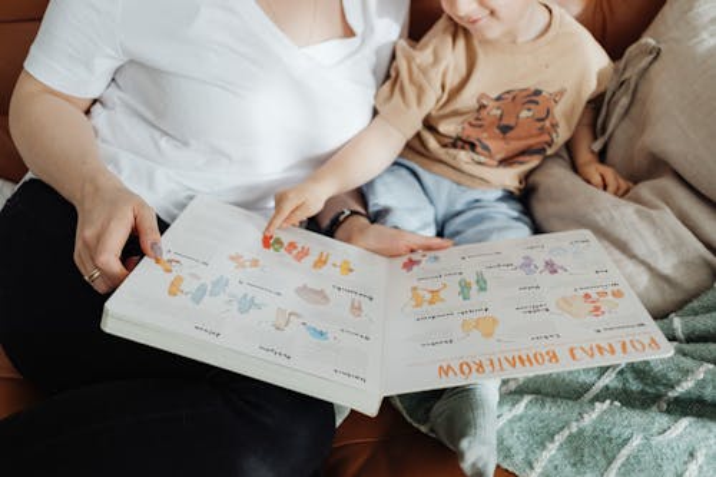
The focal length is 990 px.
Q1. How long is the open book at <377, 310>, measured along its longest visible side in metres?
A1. 0.499 meters

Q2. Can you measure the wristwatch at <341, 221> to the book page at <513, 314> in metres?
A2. 0.251 meters

